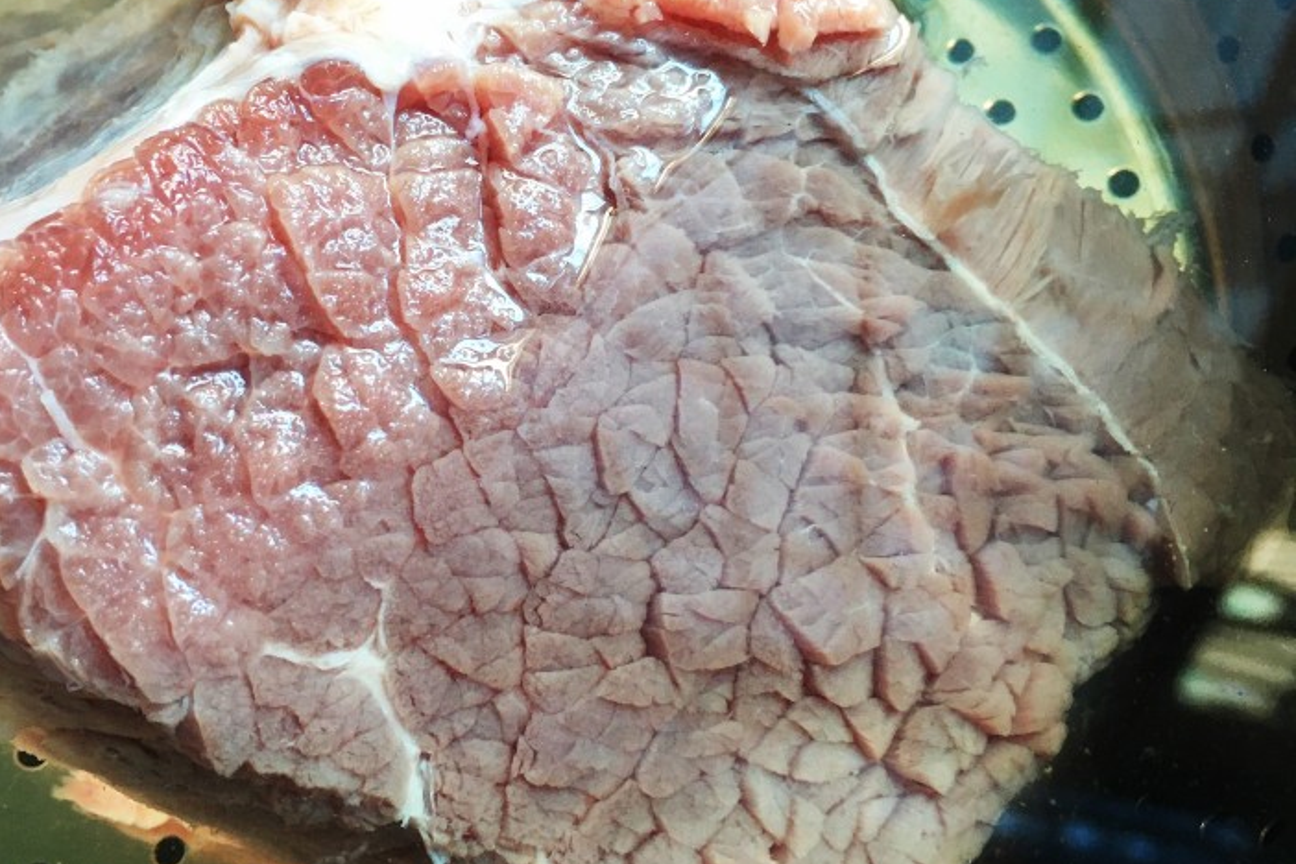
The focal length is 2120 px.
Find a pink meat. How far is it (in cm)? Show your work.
Pixel: (588, 469)
Opposite edges: (80, 202), (1058, 719)
Size in the image = sqrt((1058 - 80)^2 + (719 - 202)^2) = 1106 px
Real size ≈ 12.5 cm
Distance from the camera = focal length * real size / size in the image = 2120 * 12.5 / 1106 = 24.0 cm
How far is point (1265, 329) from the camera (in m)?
0.29
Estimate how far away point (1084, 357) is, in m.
0.25
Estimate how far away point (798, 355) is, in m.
0.24
